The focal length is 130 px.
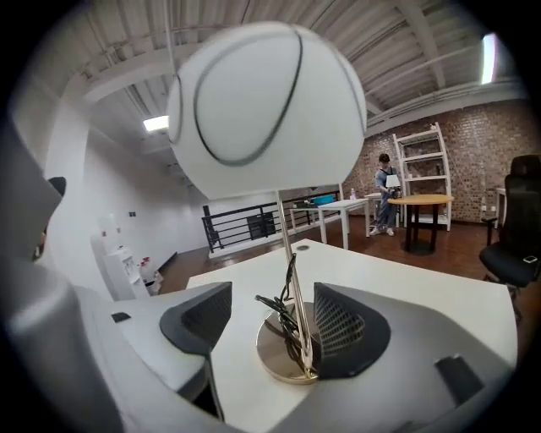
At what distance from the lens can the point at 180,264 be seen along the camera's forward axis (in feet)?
8.89

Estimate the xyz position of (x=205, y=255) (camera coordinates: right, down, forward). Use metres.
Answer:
(-1.788, 1.003, 3.124)

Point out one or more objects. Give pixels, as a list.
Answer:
- thin arched stem (297, 298)
- white globe shade (265, 111)
- dark cable (283, 315)

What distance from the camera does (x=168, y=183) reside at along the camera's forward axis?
3500mm

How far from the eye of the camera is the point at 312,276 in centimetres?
37.6

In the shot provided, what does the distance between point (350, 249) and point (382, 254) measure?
538 mm

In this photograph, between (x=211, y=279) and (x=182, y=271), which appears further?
(x=182, y=271)

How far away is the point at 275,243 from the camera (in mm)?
3131

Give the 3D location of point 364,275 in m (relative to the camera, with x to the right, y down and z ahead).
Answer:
(0.267, 0.164, 0.302)

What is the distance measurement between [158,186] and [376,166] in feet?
20.50

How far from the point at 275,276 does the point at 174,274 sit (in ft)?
9.53

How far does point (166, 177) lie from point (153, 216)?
1.63 m

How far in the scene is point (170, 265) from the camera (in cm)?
264.7

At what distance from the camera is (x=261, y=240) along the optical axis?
338.3 centimetres

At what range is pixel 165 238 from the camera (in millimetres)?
2893

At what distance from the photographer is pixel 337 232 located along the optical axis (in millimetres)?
2901

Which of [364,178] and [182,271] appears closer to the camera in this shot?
[182,271]

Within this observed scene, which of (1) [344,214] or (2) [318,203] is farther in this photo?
(2) [318,203]
